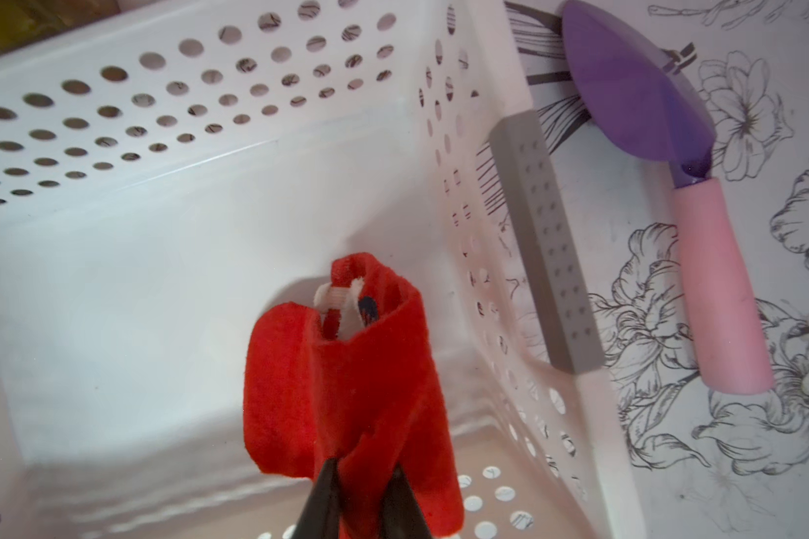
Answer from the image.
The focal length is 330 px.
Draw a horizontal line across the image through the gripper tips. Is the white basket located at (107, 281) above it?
Yes
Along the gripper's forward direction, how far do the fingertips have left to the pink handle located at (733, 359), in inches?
2.7
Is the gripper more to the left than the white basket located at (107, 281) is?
No
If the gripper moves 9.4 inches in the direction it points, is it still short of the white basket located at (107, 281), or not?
No
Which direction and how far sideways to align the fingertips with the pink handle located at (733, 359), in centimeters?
right by 18.2
